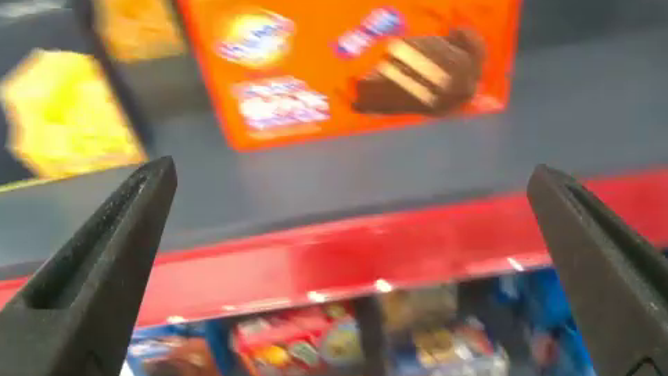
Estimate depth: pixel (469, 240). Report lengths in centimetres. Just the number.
23.8
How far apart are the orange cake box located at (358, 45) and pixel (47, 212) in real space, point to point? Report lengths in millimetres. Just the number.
208
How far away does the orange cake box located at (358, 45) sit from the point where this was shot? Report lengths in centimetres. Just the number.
25.1
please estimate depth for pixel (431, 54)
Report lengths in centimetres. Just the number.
25.9
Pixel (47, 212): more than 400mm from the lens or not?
No.
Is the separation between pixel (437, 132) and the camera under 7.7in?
No.
